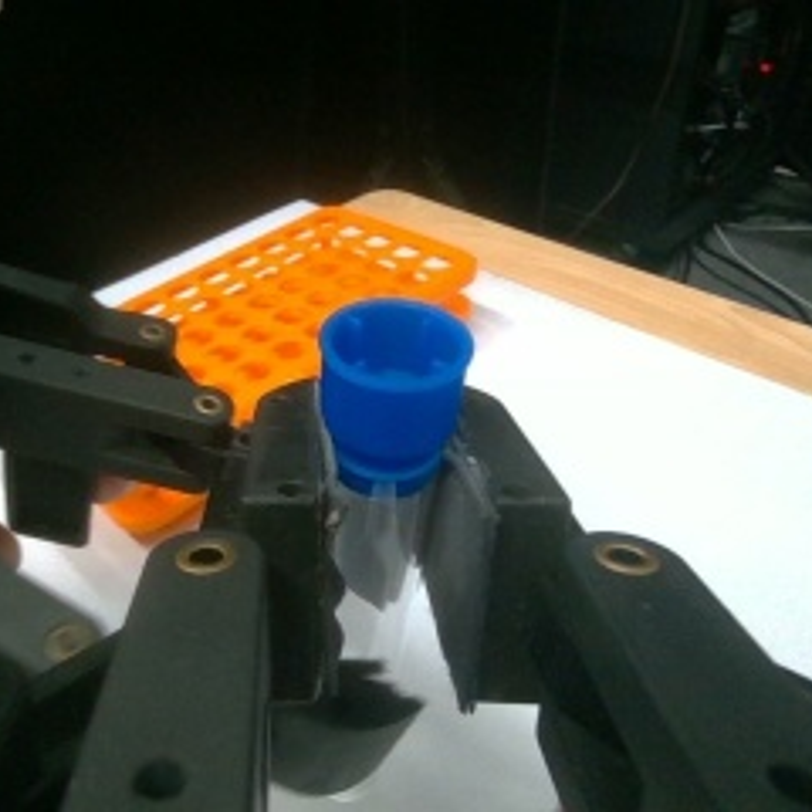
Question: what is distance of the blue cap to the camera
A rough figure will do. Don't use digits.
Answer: nine centimetres

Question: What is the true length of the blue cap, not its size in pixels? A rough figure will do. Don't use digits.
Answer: two centimetres

